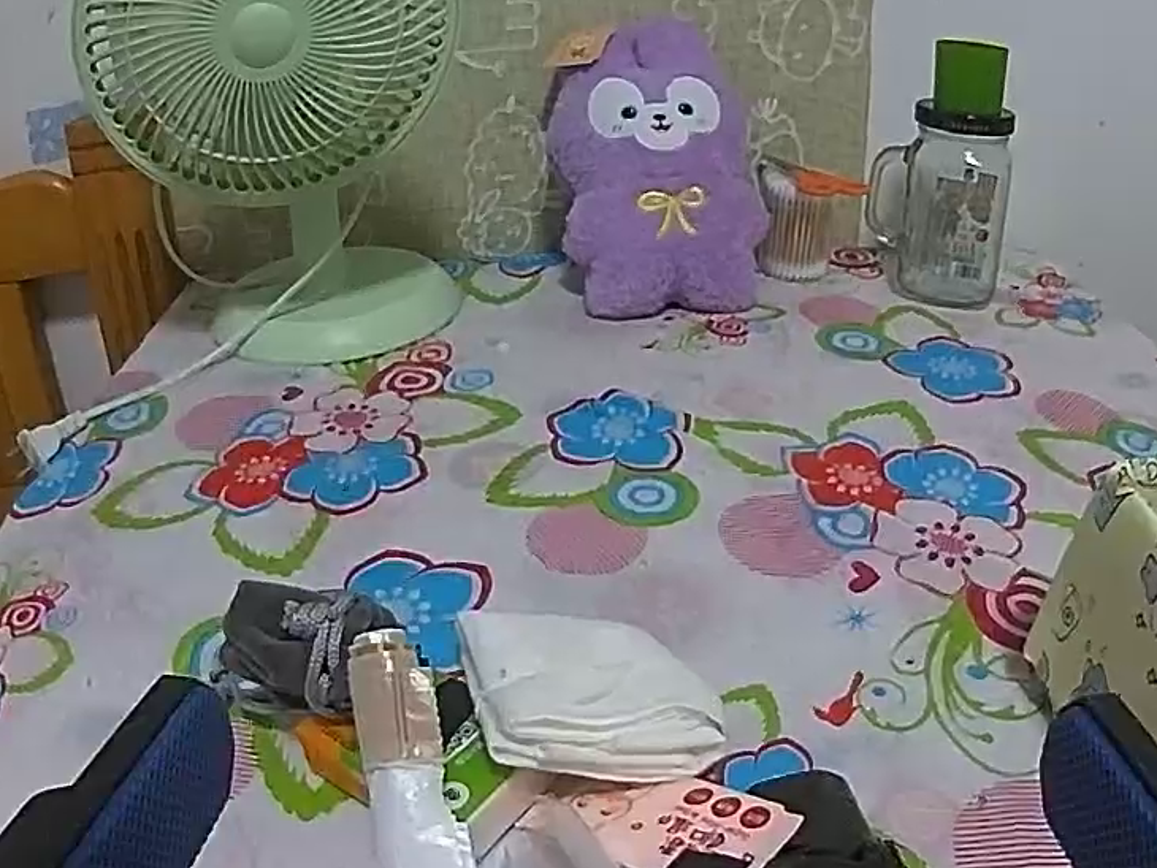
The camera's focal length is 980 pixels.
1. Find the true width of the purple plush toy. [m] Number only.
0.131
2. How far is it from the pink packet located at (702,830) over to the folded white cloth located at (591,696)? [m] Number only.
0.053
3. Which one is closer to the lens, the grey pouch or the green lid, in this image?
grey pouch
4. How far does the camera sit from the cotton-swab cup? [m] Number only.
0.699
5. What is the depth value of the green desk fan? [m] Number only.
0.458
